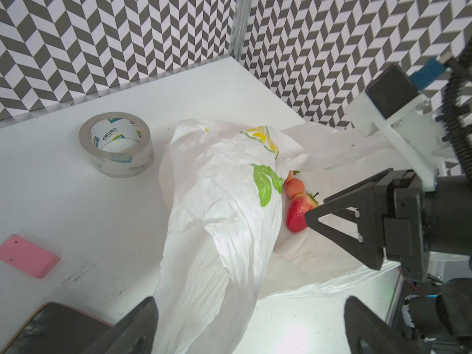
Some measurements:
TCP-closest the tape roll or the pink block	The pink block.
